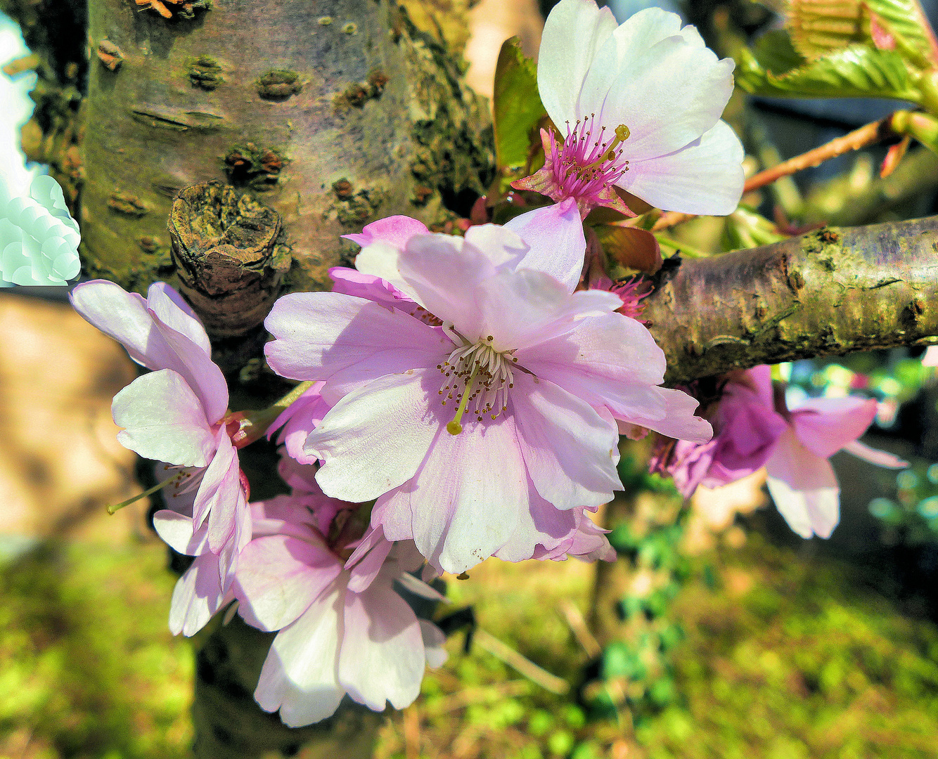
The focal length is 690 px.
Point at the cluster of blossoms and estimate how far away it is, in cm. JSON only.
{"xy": [777, 448], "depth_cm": 8.3}
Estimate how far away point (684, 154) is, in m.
0.07
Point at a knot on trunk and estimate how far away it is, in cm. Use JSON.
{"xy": [226, 257], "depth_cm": 6.2}
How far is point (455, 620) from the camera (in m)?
0.10
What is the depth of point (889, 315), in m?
0.07
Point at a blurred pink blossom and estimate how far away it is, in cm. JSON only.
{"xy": [177, 437], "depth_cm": 6.0}
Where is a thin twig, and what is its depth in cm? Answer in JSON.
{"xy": [803, 162], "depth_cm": 8.4}
